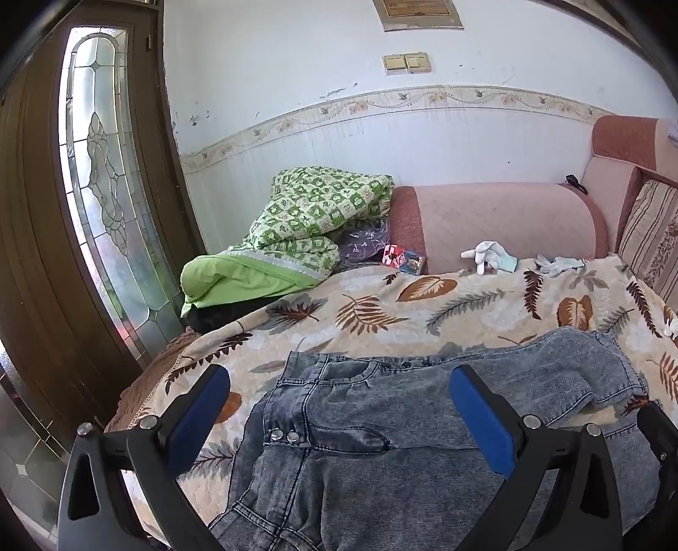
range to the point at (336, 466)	22.5 centimetres
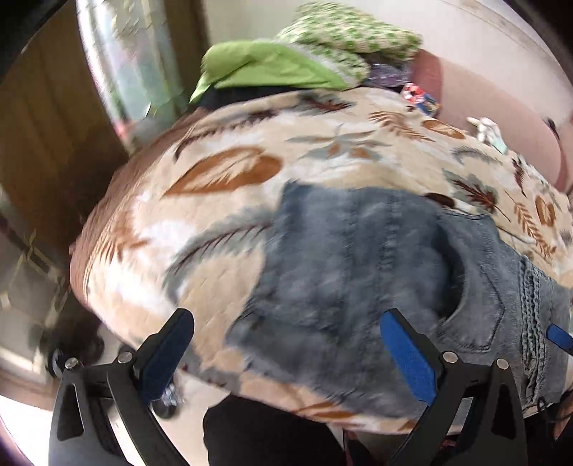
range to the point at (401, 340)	7.6 centimetres
